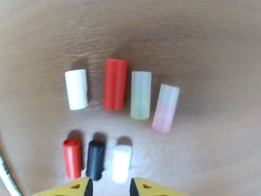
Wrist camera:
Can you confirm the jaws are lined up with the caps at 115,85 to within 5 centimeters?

yes

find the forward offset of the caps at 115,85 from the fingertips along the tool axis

5.7 centimeters

